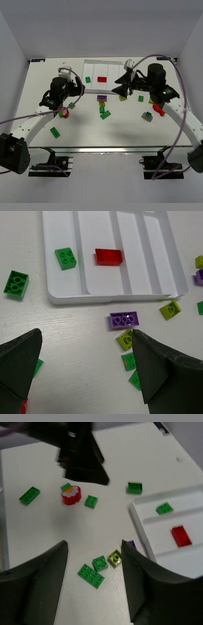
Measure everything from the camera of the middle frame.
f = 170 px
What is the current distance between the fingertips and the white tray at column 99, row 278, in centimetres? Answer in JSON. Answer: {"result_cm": 25.3}
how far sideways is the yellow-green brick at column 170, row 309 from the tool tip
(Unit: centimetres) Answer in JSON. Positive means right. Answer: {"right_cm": 19.1}
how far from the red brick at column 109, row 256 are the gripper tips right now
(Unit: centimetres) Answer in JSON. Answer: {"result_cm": 27.5}
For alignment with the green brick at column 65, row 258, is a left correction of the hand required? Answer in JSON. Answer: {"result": true}
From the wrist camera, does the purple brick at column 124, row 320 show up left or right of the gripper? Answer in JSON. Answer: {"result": "right"}
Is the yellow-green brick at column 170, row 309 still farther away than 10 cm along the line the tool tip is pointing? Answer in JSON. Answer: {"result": true}
